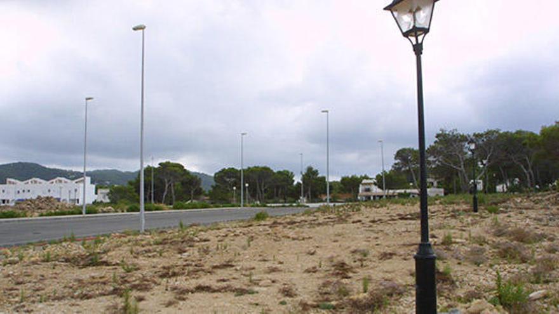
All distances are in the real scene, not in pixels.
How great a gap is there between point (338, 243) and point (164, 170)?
6849cm

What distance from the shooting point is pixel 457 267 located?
8281 mm

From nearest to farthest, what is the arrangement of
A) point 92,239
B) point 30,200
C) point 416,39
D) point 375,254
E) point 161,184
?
point 416,39 < point 375,254 < point 92,239 < point 30,200 < point 161,184

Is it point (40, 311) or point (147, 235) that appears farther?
point (147, 235)

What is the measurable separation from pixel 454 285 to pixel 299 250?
430cm

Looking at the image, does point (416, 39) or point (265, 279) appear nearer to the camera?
point (416, 39)

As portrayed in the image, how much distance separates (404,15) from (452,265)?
16.8 ft

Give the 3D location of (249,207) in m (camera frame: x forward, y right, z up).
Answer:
(55.59, -3.75, -6.32)

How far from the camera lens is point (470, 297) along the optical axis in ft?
20.8

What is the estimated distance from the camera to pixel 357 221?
1683cm

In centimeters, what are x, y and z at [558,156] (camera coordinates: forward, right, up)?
(2789, 1739, 4)

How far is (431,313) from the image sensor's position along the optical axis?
5008 mm

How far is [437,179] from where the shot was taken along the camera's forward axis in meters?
74.1

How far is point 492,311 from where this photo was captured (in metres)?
5.56

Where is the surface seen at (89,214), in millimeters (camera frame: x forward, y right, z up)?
(35094, -14944, -4491)

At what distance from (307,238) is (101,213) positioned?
29391mm

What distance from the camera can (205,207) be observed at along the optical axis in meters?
51.5

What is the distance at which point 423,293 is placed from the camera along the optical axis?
505 centimetres

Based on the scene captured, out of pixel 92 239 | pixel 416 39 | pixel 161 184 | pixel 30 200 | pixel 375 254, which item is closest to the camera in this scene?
pixel 416 39

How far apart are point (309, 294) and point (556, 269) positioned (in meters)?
4.66

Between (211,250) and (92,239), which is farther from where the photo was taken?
(92,239)

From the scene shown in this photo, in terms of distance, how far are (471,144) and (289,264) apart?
51.5 feet

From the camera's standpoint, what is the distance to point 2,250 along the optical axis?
1263cm
